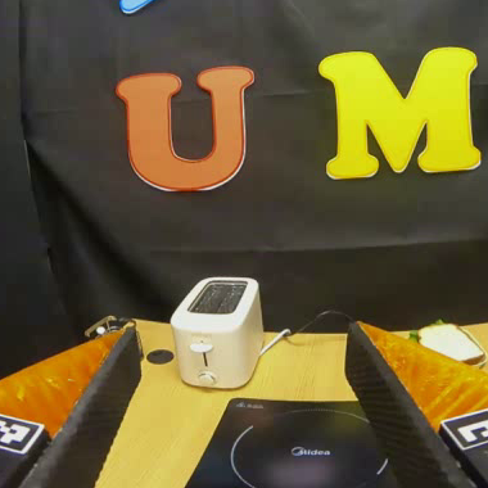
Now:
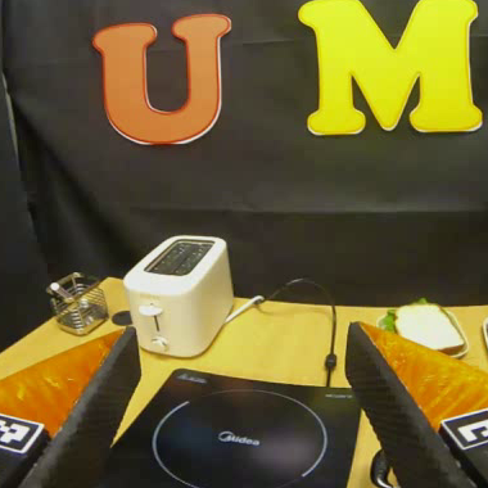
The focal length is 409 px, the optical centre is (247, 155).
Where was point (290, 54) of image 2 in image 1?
[310, 105]
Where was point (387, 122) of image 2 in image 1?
[398, 165]
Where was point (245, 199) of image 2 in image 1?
[268, 240]
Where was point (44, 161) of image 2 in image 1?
[63, 204]
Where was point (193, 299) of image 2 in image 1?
[239, 336]
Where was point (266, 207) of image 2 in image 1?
[288, 246]
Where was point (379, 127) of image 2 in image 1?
[391, 170]
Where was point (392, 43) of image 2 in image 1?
[402, 93]
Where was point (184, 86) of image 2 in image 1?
[209, 136]
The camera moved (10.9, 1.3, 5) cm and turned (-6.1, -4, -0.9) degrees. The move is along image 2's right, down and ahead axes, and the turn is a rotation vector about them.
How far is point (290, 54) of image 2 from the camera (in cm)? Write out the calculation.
Same point in image 1: (310, 105)
Lens distortion: too large to triangulate
Depth by eye ≈ 78.2 cm
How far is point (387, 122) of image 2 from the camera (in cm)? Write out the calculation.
Same point in image 1: (398, 165)
Lens distortion: too large to triangulate
Depth by eye ≈ 76.3 cm
